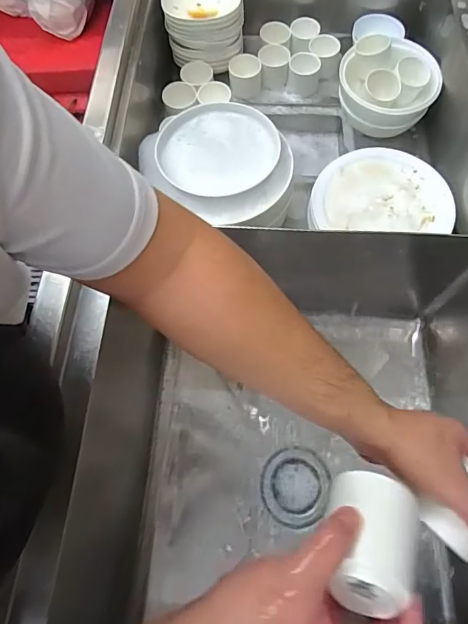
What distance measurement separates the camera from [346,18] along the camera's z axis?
0.90 m

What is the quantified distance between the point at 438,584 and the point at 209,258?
0.72 m

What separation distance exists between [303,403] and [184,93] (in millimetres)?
689

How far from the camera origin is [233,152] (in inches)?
27.45

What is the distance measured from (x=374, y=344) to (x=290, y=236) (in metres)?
0.40

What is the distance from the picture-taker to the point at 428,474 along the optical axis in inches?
15.91

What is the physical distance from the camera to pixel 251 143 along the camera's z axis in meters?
0.70

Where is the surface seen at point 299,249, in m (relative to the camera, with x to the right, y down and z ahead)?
(0.094, -0.095, 0.614)

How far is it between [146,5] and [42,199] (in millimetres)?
675

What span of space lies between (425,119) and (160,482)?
842 millimetres

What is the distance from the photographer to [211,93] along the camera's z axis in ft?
2.75

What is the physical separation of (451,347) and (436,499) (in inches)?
21.08

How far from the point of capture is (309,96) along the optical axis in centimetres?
88.5

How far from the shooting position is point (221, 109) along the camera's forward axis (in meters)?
0.72

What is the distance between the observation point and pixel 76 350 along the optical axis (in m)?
0.56

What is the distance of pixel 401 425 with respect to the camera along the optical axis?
41.5 centimetres

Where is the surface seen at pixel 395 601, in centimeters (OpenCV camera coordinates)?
(11.0, 18.1, 34.1)

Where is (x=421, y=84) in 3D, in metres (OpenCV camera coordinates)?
(0.344, -0.417, 0.737)
